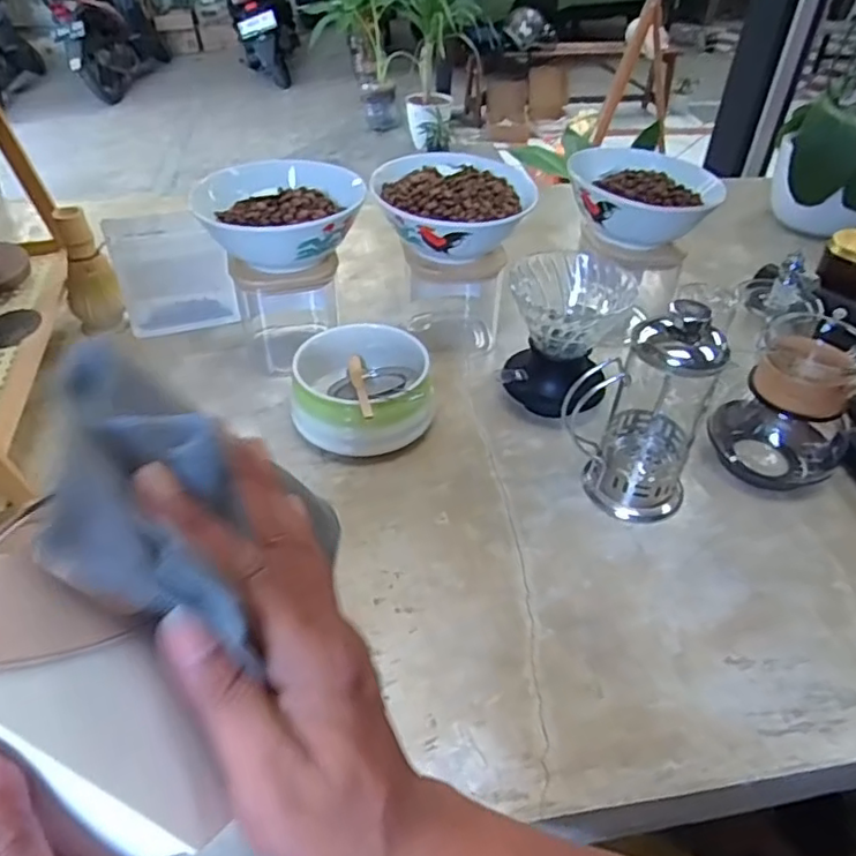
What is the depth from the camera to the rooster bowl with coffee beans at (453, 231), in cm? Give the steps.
Opposite edges: (371, 191), (538, 191)
Actual size across the view ≈ 16.4 cm
Apparent size = 538 − 371 = 167 px
Focal length ≈ 690 px
Depth = focal length × actual size ÷ apparent size = 690 × 16.4 ÷ 167 = 67.8 cm
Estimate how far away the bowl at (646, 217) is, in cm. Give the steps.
Opposite edges: (568, 170), (725, 199)
Actual size across the view ≈ 16.3 cm
Apparent size = √((725 − 568)² + (199 − 170)²) = 160 px
Depth = focal length × actual size ÷ apparent size = 690 × 16.3 ÷ 160 = 70.3 cm
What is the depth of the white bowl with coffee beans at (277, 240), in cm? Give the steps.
Opposite edges: (189, 202), (364, 202)
Actual size across the view ≈ 16.3 cm
Apparent size = 364 − 189 = 175 px
Depth = focal length × actual size ÷ apparent size = 690 × 16.3 ÷ 175 = 64.3 cm
